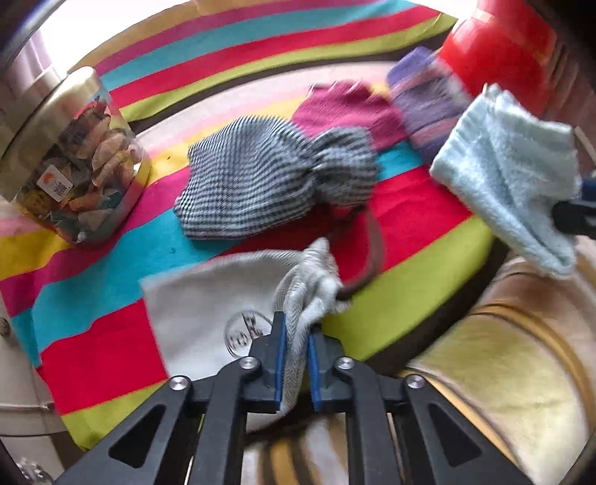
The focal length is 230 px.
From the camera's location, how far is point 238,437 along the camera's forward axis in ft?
0.156

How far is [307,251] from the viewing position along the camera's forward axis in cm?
12.8

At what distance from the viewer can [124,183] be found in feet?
0.499

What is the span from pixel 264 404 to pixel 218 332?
0.239ft

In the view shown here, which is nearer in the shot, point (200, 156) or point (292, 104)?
point (200, 156)

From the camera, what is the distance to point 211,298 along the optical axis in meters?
0.133

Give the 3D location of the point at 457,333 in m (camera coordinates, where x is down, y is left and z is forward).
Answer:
(0.050, -0.104, 0.114)

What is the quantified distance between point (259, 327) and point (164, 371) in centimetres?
7.5

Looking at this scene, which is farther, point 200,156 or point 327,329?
point 200,156

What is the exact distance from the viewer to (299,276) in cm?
11.9

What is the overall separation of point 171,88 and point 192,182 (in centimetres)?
26.5

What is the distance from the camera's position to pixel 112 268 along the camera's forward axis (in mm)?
146

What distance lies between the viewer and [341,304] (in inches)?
4.46

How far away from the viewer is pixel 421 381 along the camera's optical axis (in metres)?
0.063

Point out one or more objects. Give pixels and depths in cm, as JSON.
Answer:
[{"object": "pale grey drawstring pouch", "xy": [208, 298], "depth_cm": 13.3}, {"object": "checked black-and-white pouch", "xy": [268, 182], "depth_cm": 13.3}, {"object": "purple knitted mitten", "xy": [428, 100], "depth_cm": 14.4}, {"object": "bright striped tablecloth", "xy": [112, 261], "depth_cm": 14.8}]

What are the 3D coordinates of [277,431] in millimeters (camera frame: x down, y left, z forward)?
(103, 10, 105)

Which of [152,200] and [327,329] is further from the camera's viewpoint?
[152,200]

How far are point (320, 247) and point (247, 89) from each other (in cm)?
23.4
